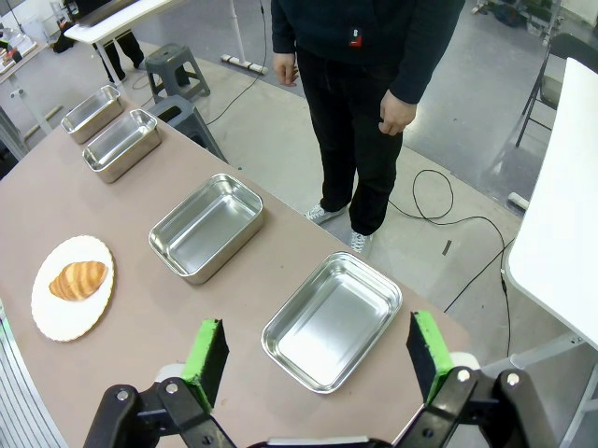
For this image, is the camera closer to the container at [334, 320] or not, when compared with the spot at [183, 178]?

yes

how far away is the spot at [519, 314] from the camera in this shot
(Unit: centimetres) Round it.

I'd say 129 centimetres.

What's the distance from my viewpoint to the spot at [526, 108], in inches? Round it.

Roughly 75 inches.

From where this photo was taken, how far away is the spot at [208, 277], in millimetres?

Close to 532 millimetres.

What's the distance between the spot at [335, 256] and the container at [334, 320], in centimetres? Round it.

Around 10 centimetres, point to point.

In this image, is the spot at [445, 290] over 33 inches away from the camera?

yes

